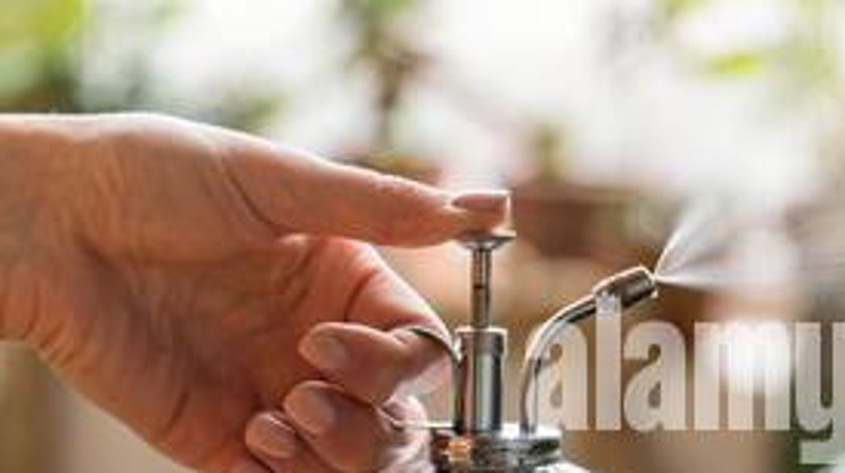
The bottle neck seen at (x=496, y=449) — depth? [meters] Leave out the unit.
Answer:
0.770
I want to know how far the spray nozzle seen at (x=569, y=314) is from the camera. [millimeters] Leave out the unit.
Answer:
783
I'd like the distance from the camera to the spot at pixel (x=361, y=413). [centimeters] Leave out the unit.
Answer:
84.5
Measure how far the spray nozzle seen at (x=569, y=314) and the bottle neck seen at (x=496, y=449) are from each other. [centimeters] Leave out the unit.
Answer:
4.1
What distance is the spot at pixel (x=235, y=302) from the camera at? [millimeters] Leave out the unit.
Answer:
874
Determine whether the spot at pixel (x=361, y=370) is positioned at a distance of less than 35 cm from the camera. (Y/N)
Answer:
N
